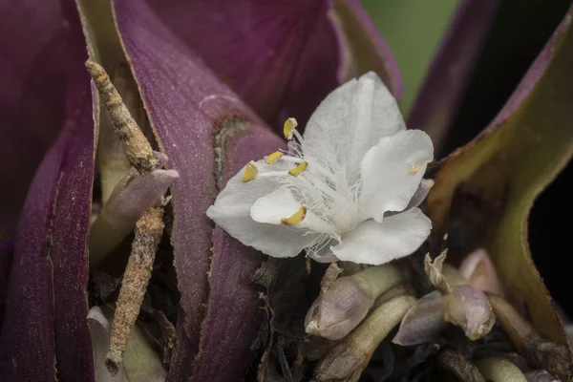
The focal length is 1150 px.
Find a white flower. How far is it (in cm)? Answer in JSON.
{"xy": [335, 183], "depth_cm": 7.6}
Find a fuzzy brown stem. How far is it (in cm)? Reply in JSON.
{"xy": [135, 284], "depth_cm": 7.1}
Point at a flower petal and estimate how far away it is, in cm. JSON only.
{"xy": [352, 121], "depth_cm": 7.9}
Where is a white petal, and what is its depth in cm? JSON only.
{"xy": [244, 222], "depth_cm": 7.4}
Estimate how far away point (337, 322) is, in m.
0.071
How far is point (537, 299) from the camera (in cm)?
7.9
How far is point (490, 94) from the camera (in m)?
0.104
